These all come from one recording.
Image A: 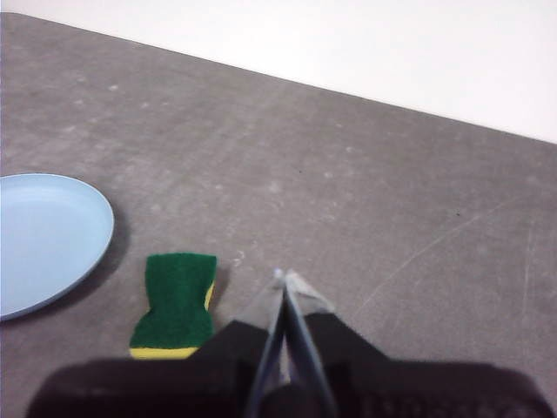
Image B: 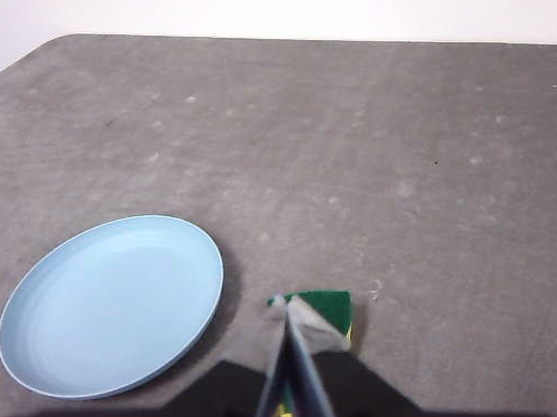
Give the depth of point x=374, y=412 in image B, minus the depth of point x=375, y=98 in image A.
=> -71.0 centimetres.
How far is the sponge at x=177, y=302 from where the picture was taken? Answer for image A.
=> 34.9 centimetres.
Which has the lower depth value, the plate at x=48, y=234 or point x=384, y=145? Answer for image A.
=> The plate at x=48, y=234.
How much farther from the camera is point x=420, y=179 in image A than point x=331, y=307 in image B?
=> 20.2 centimetres.
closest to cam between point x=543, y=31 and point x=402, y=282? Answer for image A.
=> Point x=402, y=282.
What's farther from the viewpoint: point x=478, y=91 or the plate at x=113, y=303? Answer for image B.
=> Point x=478, y=91.
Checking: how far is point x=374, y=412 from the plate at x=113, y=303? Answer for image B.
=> 44.5 centimetres.
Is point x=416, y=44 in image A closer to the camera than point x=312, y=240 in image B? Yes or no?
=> No.
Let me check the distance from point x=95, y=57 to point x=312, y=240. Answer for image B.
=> 62.6 centimetres.
